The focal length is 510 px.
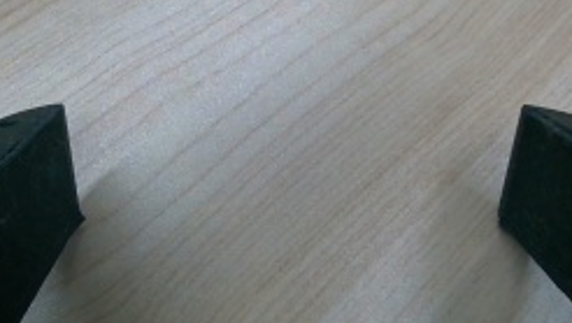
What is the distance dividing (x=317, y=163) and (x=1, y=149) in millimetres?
62

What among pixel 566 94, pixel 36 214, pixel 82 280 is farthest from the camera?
pixel 566 94

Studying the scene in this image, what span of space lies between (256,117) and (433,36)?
1.83 inches

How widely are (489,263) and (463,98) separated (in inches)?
1.43

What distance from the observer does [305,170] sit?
0.106m

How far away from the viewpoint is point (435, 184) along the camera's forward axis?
0.106 metres

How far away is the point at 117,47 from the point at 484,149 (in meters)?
0.084

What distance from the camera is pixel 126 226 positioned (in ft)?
0.326

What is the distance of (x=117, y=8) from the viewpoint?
0.117 meters

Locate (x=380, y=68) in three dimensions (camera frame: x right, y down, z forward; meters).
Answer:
(0.021, -0.021, 0.115)

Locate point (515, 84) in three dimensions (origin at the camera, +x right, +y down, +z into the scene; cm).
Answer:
(5.1, -1.7, 11.6)

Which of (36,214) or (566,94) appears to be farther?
(566,94)

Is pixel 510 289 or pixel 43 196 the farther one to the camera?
pixel 510 289

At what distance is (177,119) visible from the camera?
0.354ft

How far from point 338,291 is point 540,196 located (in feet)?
0.128

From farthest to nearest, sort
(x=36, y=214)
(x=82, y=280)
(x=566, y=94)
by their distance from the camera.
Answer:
(x=566, y=94) > (x=82, y=280) > (x=36, y=214)

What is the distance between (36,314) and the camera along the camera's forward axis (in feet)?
0.303

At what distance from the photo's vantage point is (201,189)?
0.337 ft

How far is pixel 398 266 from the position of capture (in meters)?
0.100

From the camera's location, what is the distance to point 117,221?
99 millimetres

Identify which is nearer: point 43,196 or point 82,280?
point 43,196

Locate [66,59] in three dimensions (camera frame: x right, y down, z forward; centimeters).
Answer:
(-5.0, -2.3, 11.2)

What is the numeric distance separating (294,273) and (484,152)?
4.8cm
